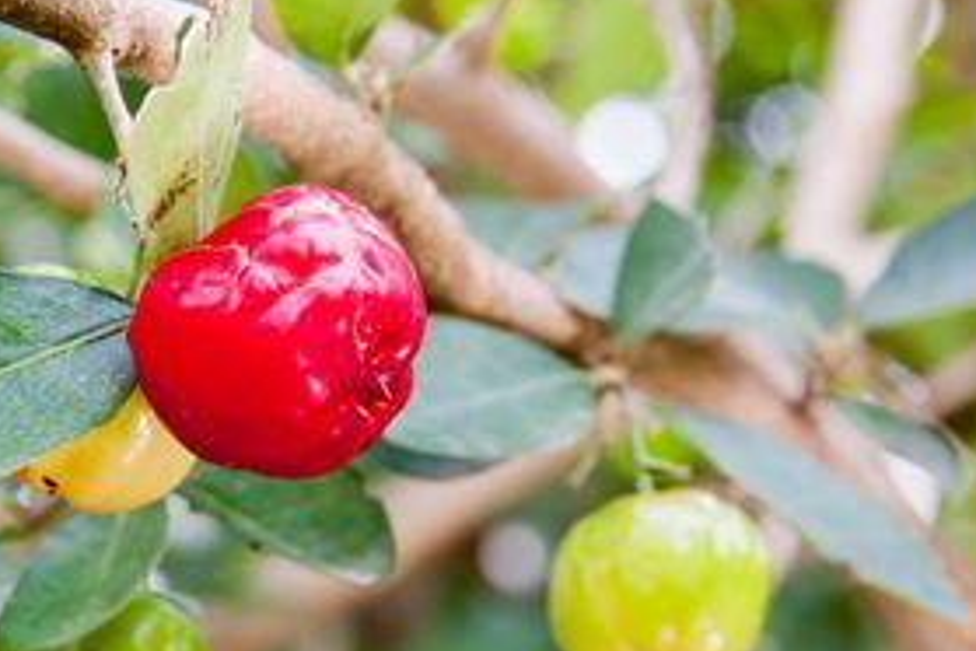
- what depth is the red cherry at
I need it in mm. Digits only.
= 239
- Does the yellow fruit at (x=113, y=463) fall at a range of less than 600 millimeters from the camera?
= Yes
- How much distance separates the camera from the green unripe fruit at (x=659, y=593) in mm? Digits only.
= 296
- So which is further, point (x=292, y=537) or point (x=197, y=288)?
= point (x=292, y=537)
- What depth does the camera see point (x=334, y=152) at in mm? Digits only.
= 264
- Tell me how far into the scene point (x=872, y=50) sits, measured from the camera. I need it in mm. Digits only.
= 449
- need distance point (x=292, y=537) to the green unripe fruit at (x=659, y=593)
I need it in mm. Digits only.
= 35
